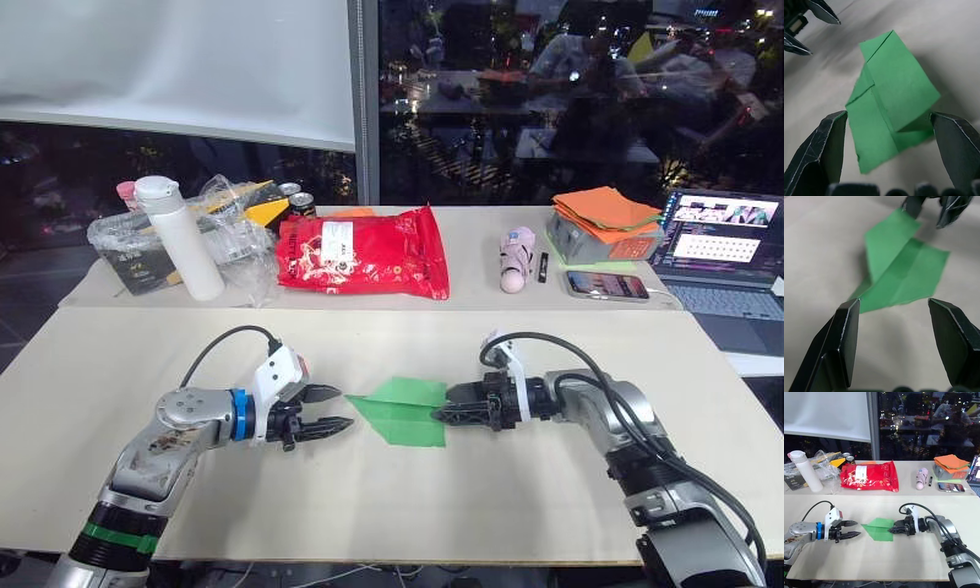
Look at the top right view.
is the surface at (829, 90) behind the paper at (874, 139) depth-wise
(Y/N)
Y
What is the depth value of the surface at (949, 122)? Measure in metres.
0.081 m
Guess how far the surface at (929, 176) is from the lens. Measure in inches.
3.8 in
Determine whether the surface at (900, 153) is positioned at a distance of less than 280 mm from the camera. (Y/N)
Y
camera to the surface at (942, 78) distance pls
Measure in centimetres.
12.7 cm
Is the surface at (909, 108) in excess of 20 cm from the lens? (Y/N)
N
